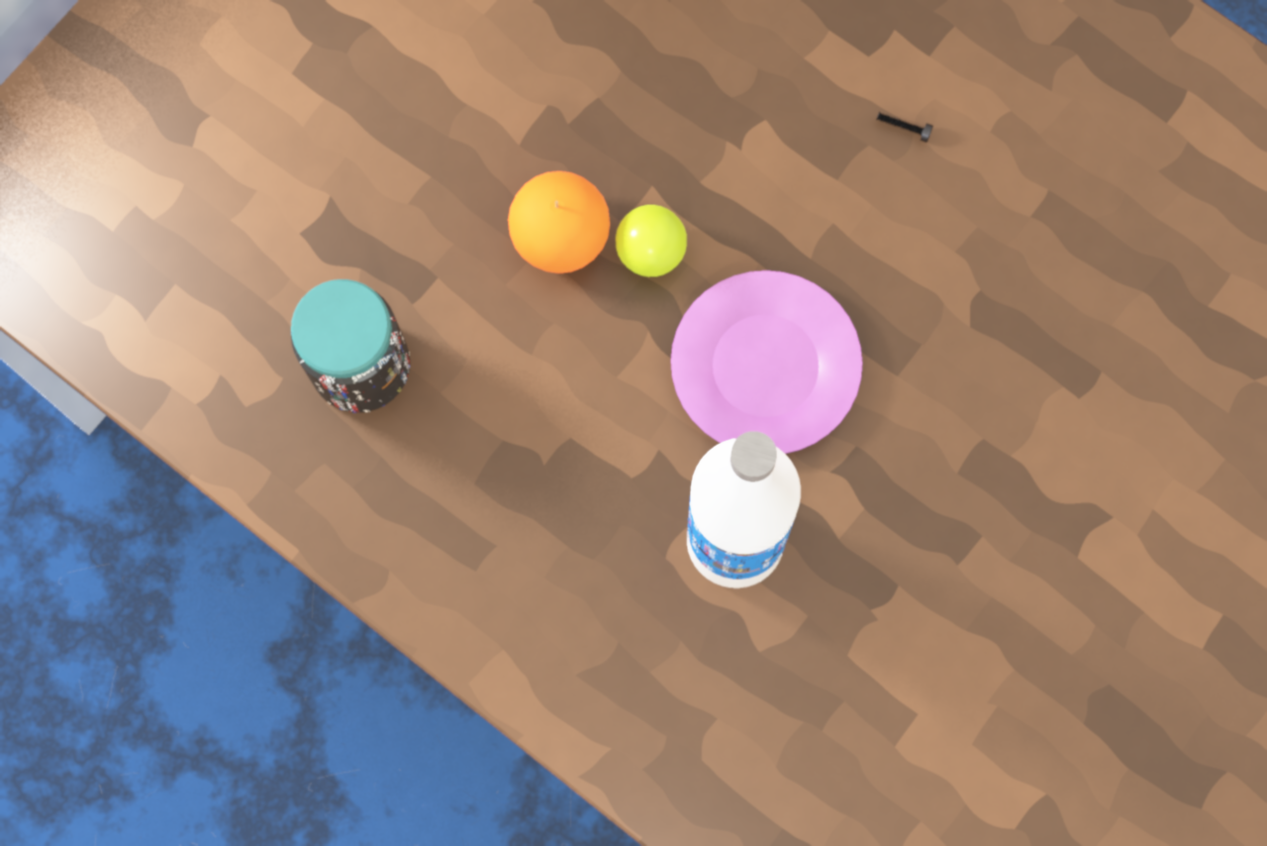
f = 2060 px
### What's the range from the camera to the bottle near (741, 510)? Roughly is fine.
5 feet

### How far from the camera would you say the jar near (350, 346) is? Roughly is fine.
5 feet

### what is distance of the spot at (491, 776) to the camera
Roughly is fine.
8 feet

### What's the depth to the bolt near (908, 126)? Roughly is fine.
6 feet

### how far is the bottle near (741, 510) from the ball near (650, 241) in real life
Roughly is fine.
1 foot

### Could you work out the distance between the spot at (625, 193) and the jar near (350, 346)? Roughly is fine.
1 foot

